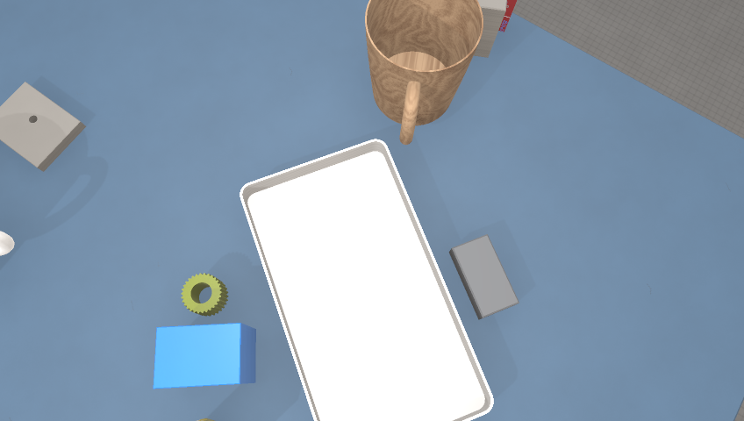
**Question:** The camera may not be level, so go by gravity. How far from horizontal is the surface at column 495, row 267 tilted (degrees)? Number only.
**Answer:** 0

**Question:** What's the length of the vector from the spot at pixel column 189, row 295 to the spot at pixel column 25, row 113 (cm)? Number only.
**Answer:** 21.1

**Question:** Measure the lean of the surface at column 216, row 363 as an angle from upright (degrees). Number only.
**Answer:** 90

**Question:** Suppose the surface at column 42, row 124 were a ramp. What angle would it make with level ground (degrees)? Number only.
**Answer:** 0

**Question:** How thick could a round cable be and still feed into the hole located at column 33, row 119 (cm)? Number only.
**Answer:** 0.7

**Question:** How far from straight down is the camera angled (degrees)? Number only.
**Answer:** 17

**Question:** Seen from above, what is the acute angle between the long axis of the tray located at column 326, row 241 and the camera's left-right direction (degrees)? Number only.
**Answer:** 69

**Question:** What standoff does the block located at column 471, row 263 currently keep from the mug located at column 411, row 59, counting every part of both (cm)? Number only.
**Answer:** 8.4

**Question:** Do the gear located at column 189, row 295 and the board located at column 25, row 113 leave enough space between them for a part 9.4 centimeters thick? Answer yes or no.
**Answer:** yes

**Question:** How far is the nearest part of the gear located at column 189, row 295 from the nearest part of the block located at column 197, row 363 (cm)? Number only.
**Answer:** 1.1

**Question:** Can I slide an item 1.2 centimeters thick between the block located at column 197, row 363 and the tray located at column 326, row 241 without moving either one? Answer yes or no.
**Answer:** yes

